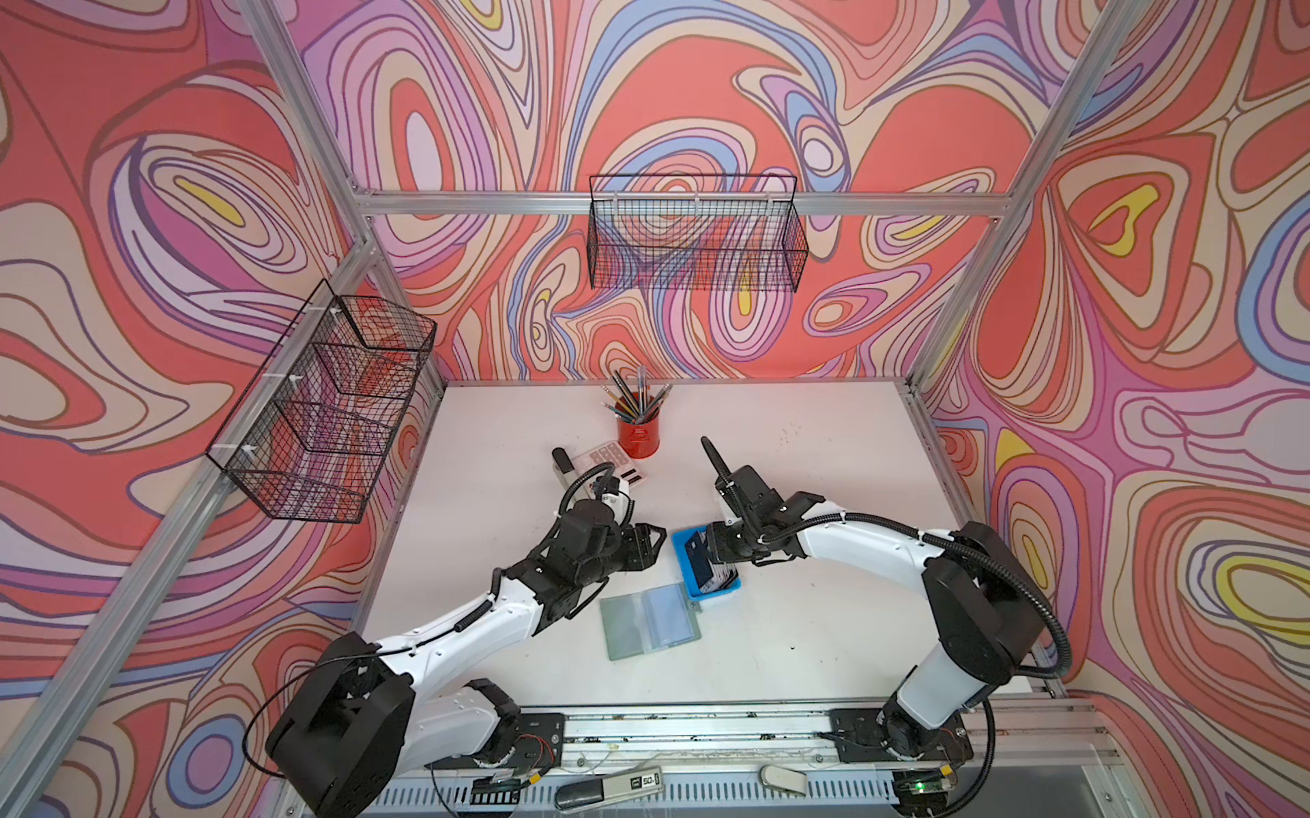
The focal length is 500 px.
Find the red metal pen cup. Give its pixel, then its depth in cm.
(637, 441), 104.4 cm
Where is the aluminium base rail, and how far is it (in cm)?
(709, 735), 76.1 cm
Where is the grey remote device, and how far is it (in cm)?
(641, 782), 68.1 cm
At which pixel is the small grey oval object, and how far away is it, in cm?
(775, 776), 69.1 cm
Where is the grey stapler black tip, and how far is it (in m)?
(558, 454), 1.037 m
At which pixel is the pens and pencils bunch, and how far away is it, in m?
(637, 407), 1.064 m
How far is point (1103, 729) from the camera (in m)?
0.763
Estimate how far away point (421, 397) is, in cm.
121.8
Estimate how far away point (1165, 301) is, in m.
0.661
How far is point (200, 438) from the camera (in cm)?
59.3
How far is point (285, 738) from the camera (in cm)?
42.2
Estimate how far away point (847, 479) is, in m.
1.067
